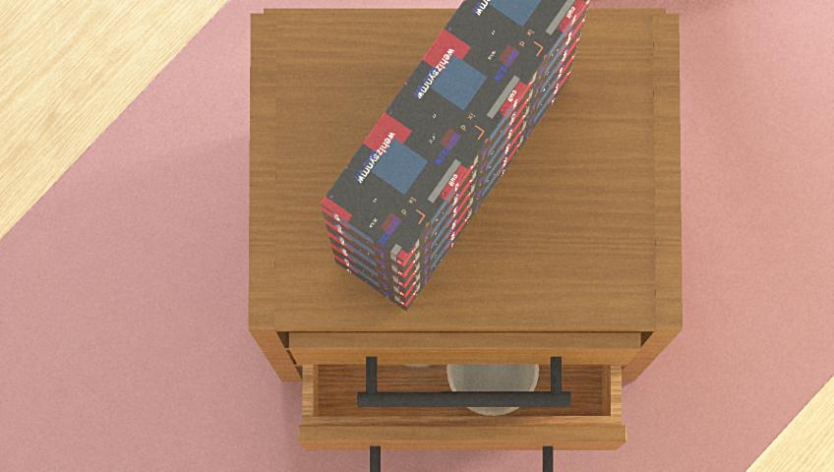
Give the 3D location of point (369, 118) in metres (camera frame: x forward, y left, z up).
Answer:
(2.059, 0.033, 0.080)

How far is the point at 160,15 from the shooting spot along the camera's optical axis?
333.2 cm

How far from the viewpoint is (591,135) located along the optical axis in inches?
81.00

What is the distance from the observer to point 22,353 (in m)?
2.515

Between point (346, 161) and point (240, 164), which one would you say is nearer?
point (346, 161)

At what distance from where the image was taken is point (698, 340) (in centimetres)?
251.4

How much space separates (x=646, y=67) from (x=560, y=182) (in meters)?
0.099

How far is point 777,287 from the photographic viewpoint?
2.520 meters

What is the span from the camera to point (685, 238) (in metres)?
2.525

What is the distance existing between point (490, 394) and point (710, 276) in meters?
0.455

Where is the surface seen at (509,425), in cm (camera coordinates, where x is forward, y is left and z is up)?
(220.6, -6.8, -13.8)

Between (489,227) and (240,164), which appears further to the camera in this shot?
(240,164)

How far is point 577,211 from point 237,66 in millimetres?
572

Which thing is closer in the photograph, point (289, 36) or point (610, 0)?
point (289, 36)

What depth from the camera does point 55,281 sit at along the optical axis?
252.2cm

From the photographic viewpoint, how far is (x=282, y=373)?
2423mm

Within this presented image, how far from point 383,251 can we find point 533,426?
47.0 centimetres
